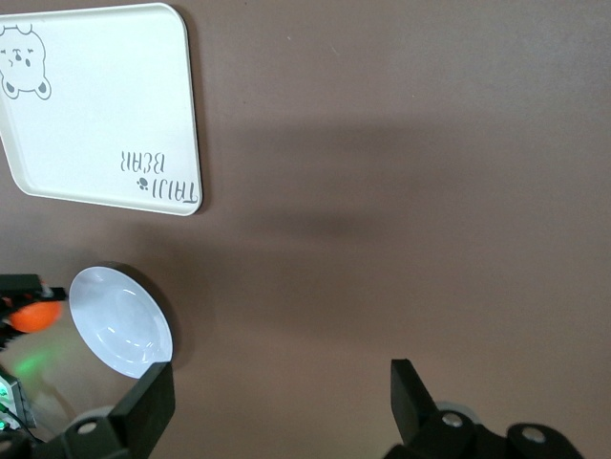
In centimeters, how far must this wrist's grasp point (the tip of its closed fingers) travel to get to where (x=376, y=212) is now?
29.8

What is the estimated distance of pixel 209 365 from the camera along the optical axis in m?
0.628

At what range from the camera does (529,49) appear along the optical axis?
33.4cm

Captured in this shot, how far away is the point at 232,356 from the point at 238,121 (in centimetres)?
37.0

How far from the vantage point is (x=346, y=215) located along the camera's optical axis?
1.478 ft

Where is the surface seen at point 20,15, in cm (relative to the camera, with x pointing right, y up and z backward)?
(-40.3, 30.2, -51.7)

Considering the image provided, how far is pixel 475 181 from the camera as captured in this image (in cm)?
38.6

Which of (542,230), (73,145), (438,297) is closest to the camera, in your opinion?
(542,230)

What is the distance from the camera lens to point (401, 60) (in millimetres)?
373

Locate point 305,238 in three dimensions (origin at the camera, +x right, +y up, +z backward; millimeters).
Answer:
(-4, -10, -481)

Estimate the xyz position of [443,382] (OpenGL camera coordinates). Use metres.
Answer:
(0.177, -0.197, -0.480)

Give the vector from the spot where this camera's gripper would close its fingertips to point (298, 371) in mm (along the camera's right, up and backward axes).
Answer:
(-4, -154, -398)

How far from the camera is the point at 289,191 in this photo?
18.35 inches

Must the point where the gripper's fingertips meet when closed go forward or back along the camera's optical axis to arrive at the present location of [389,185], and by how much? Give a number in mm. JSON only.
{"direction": "forward", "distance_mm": 256}

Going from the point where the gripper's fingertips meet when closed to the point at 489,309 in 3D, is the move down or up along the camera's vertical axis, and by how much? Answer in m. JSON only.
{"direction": "down", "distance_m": 0.031}

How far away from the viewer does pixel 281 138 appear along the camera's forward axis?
17.57 inches

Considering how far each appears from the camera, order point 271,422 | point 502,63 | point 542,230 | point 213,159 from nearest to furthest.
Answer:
point 502,63
point 542,230
point 213,159
point 271,422

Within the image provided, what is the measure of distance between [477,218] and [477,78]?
142mm

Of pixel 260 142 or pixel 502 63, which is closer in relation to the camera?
pixel 502 63

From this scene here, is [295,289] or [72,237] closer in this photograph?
[295,289]

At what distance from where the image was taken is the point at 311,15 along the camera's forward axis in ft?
1.274

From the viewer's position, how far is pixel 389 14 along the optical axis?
36.3 cm

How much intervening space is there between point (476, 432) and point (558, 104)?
0.350 metres

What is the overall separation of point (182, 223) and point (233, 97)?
20.2cm

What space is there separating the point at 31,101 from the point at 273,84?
41.3 cm

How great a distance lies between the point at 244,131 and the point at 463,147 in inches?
10.04

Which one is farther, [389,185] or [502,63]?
[389,185]
